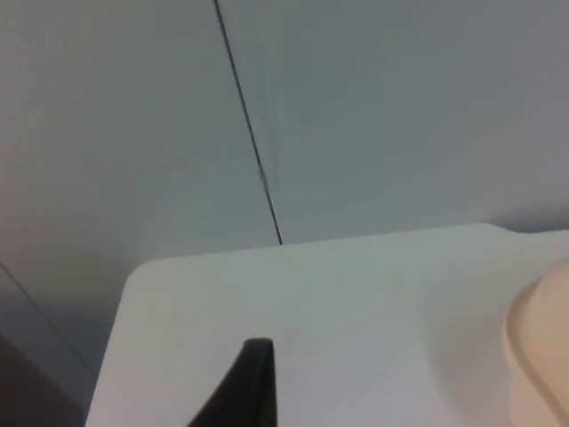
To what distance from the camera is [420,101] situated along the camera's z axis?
573 mm

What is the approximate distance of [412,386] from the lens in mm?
571

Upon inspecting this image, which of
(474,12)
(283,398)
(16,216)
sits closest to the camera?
(474,12)

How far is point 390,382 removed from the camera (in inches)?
22.77

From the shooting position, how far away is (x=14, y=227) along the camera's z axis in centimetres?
70.5

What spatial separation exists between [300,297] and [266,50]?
0.995 feet

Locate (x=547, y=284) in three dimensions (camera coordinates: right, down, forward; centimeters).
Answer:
(19.7, 4.7, 41.9)

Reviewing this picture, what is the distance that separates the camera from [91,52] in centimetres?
52.8

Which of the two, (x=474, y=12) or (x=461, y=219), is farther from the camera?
(x=461, y=219)

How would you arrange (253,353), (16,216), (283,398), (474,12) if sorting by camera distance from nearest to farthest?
(253,353) < (474,12) < (283,398) < (16,216)

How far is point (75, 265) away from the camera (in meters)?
0.761

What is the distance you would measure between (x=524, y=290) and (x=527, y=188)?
0.801ft

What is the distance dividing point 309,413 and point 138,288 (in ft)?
0.988

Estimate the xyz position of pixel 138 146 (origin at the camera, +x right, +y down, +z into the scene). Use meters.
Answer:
(-0.167, -0.086, 0.610)

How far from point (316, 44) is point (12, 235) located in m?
0.468

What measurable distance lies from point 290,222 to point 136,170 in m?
0.201

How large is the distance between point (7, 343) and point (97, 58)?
58.0cm

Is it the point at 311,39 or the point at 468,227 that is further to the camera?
the point at 468,227

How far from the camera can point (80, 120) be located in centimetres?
58.4

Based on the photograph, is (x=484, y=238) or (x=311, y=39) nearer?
(x=311, y=39)

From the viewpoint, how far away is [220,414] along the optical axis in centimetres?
8.6

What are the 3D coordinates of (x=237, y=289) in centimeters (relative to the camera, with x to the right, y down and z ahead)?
(-6.5, 8.6, 70.6)

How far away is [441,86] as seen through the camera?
560mm
